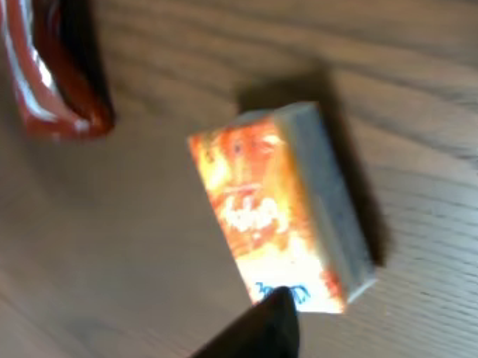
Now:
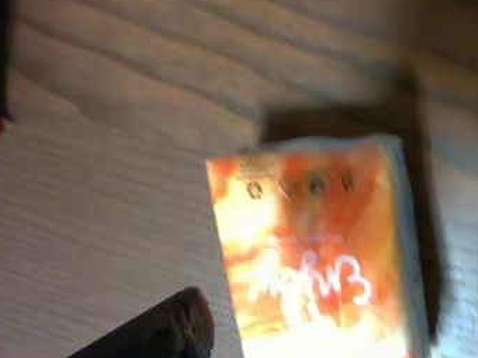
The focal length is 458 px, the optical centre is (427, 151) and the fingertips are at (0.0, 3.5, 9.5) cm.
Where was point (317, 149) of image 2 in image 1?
[243, 121]
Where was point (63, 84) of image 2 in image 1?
[134, 92]
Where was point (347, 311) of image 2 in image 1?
[278, 238]
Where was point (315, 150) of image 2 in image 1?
[241, 122]
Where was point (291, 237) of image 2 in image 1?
[236, 187]
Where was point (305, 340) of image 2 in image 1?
[263, 259]
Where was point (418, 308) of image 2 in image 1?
[347, 236]
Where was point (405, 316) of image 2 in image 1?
[319, 241]
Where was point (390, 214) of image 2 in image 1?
[288, 165]
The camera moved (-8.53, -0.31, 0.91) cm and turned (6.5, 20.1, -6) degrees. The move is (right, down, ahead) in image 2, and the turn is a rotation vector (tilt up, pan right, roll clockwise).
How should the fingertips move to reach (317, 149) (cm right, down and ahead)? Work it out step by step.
Match in image 1: (243, 121)
Lens distortion: small
Corrected for the turn = (243, 121) rotated by (-6.5, -20.1, 6) degrees = (19, 139)
Parallax in x = 19 - 317 = -298 px
Pixels from centre = 19 - 427 = -408 px
Depth = (focal length * move right - pixels from centre * move ahead) / parallax = (458 * (-8.53) - (-408) * 0.91) / (-298) = (-3906.74 - (-371.28)) / (-298) = -3535.46 / (-298) = 11.9 cm
Right of the camera = (x - centre x) * depth / focal length = (317 - 427) * 11.9 / 458 = -2.9 cm
Down from the camera = (y - centre y) * depth / focal length = (149 - 151) * 11.9 / 458 = -0.1 cm
From the fingertips = (right, down, depth) - fingertips = (-2.9, -0.1, 11.9) - (0.0, 3.5, 9.5) = (-2.9, -3.6, 2.4) cm
Between the fingers? no
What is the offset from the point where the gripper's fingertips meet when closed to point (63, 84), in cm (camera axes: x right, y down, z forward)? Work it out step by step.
Match in image 1: (134, 92)
Lens distortion: small
Corrected for the turn = (134, 92) rotated by (-6.5, -20.1, 6) degrees = (-156, 81)
Parallax in x = -156 - 63 = -219 px
Pixels from centre = -156 - 427 = -583 px
Depth = (focal length * move right - pixels from centre * move ahead) / parallax = (458 * (-8.53) - (-583) * 0.91) / (-219) = (-3906.74 - (-530.53)) / (-219) = -3376.21 / (-219) = 15.4 cm
Right of the camera ≈ -12.4 cm
Down from the camera ≈ -2.3 cm
From the fingertips = (right, down, depth) - fingertips = (-12.4, -2.3, 15.4) - (0.0, 3.5, 9.5) = (-12.4, -5.8, 5.9) cm
Between the fingers? no
